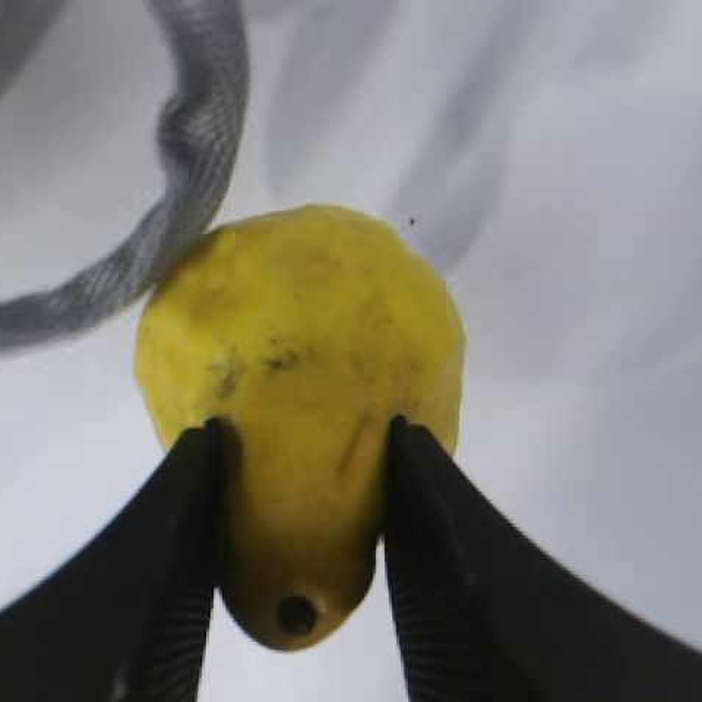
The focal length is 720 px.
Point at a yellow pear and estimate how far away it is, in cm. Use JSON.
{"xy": [303, 353], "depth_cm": 11.1}
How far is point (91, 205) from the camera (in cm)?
23.4
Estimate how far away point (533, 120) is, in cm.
21.1
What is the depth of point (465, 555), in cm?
8.0
